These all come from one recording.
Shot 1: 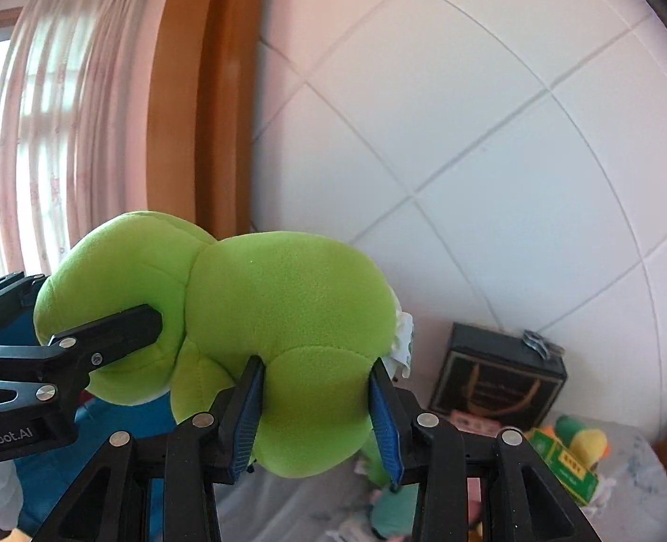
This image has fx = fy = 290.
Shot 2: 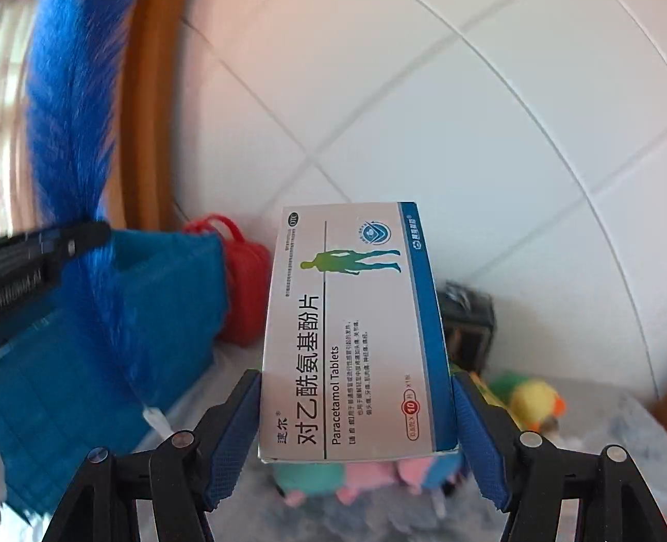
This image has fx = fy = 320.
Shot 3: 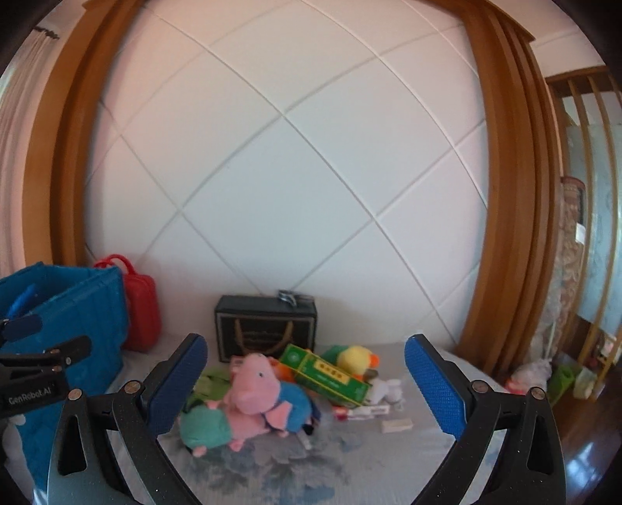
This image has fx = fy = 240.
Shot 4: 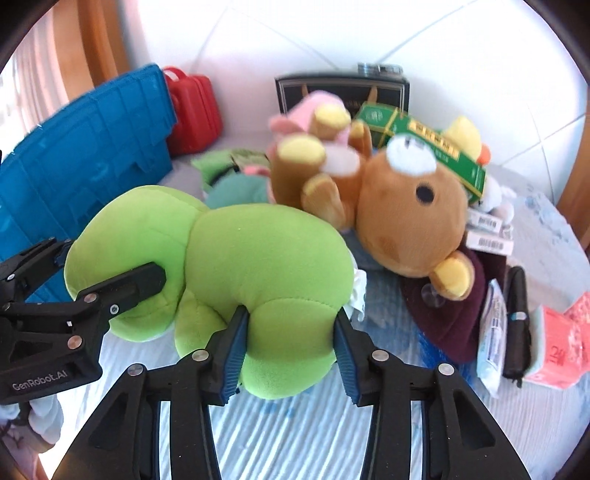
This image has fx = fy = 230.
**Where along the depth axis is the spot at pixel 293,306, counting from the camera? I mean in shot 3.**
66.5 cm

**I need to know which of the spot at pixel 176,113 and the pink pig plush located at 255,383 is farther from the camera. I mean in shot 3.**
the spot at pixel 176,113

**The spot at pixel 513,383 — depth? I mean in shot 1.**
47.2 cm

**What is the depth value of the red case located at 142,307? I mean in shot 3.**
57.7 cm

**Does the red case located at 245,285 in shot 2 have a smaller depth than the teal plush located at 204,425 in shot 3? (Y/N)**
N

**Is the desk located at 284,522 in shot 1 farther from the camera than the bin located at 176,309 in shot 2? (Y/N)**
N

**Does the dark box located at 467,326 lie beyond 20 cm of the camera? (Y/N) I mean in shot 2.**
Y

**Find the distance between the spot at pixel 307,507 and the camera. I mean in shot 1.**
35.2 cm

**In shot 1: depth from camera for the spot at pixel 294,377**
10.9 cm

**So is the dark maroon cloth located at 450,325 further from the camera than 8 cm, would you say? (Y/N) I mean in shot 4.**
Y

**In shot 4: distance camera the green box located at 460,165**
21.8 cm

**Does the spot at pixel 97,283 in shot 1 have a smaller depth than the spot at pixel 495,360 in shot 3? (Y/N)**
Y

